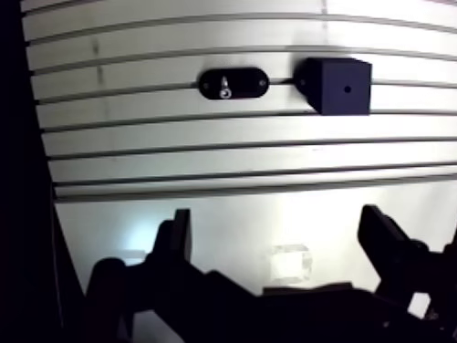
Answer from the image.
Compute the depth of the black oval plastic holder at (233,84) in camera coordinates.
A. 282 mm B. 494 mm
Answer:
B
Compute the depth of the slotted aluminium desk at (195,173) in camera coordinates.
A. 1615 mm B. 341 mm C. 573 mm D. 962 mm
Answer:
C
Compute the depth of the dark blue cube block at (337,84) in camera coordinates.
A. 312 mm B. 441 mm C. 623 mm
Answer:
B
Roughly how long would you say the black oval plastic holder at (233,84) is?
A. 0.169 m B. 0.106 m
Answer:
B
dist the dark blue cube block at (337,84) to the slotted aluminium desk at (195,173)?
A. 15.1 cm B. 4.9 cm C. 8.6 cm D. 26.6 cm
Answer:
D
